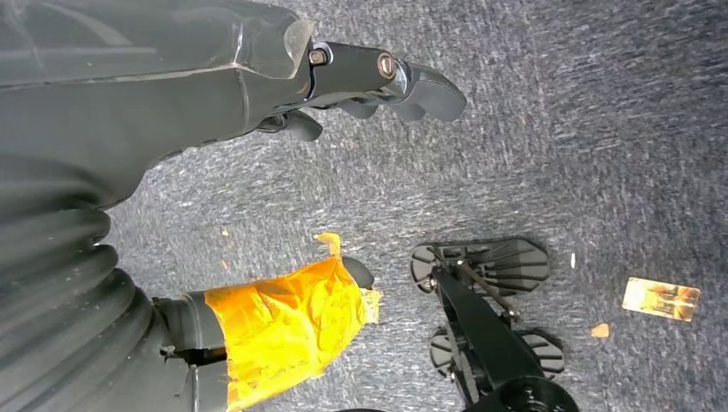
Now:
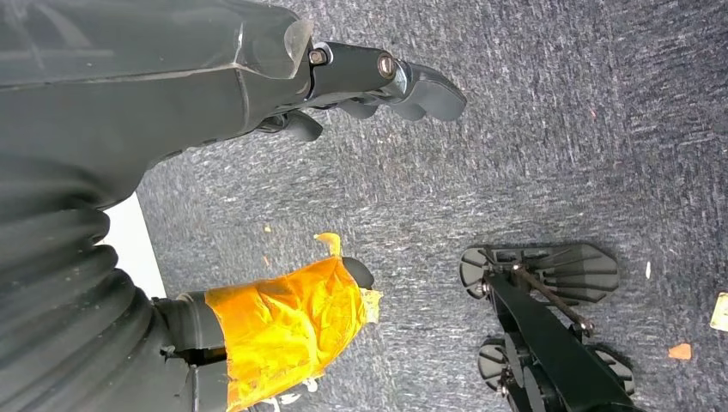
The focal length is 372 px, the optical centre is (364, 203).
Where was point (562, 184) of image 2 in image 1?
[499, 185]
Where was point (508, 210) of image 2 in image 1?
[453, 210]
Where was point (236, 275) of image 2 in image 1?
[194, 279]
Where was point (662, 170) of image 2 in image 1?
[581, 172]
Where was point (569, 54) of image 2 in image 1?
[502, 67]
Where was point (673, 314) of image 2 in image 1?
[594, 298]
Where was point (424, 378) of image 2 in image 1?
[382, 370]
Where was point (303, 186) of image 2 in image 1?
[260, 190]
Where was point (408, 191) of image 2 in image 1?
[361, 193]
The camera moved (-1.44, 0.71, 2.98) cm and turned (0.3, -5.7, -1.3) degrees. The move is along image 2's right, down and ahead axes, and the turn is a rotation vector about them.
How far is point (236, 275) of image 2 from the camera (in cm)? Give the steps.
Match in image 1: (194, 279)
Lens distortion: small
With the camera's turn undone = (194, 279) rotated by (-0.3, 5.7, 1.3) degrees = (235, 275)
Parallax in x = 235 − 236 = -1 px, too small to triangulate
Depth ≈ 97.9 cm
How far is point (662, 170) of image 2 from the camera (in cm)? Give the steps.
Match in image 1: (581, 172)
Lens distortion: small
With the camera's turn undone = (581, 172) rotated by (-0.3, 5.7, 1.3) degrees = (634, 178)
Parallax in x = 634 − 662 = -28 px
Pixels from centre = 634 − 364 = 270 px
Depth = (focal length × move right − pixels from centre × move ahead) ÷ parallax = (372 × (-1.44) − 270 × 2.98) ÷ (-28) = (-535.68 − 804.6) ÷ (-28) = -1340.28 ÷ (-28) = 47.9 cm
